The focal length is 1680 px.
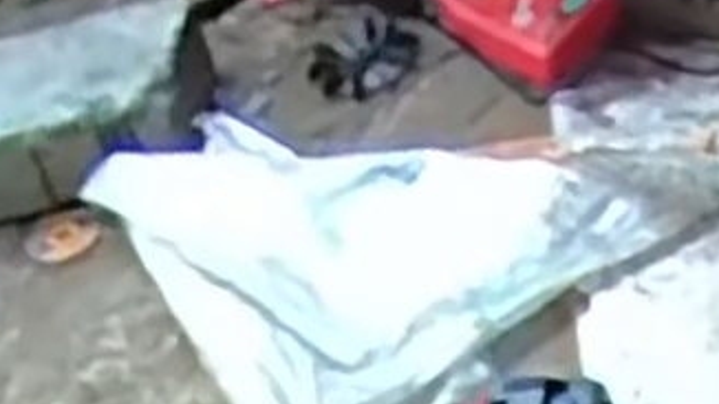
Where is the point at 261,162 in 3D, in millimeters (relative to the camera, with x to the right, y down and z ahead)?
(-86, -35, 1507)

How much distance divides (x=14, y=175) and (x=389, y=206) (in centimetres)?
38.1

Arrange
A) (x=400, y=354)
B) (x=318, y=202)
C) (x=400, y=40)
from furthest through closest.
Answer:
(x=400, y=40) > (x=318, y=202) > (x=400, y=354)

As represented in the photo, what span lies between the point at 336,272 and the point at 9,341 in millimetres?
292

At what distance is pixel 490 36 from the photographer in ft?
5.028

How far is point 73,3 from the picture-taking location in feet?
6.263

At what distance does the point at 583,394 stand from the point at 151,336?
47.6cm

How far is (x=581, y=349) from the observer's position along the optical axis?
1.291 meters

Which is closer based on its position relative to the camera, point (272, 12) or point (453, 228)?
point (453, 228)

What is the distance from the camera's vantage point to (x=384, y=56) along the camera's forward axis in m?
1.643

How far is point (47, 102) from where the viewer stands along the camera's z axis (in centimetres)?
160.0

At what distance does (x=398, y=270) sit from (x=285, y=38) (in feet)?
1.226

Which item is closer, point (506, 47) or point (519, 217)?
point (519, 217)

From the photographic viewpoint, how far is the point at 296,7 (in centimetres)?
172.8

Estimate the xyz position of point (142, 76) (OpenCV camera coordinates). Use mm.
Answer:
(-200, -117, 1607)

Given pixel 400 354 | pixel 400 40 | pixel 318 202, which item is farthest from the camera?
pixel 400 40

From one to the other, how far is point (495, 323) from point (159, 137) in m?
0.405

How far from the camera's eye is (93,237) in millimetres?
1592

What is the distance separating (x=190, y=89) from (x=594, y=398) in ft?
2.015

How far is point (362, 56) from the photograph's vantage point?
1659 millimetres

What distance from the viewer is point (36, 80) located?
162.0cm

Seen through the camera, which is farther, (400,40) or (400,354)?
(400,40)

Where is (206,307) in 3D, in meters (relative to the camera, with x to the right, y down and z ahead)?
(-0.124, 0.086, 1.390)
